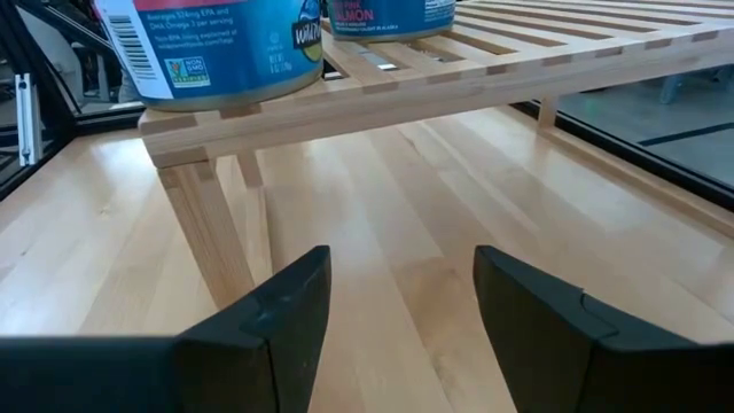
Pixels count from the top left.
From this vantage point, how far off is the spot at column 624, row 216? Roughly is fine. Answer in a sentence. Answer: Its depth is about 32 cm.
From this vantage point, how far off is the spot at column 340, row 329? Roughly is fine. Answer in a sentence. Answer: Its depth is about 25 cm.
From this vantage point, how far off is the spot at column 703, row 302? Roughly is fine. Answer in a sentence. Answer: Its depth is about 24 cm.
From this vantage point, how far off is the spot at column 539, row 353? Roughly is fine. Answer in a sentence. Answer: Its depth is about 7 cm.
